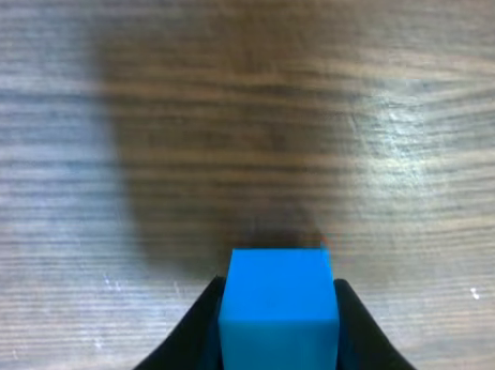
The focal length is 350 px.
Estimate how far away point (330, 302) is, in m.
0.079
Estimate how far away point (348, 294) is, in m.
0.083
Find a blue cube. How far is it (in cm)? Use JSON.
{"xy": [280, 307], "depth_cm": 7.8}
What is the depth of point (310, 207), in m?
0.096
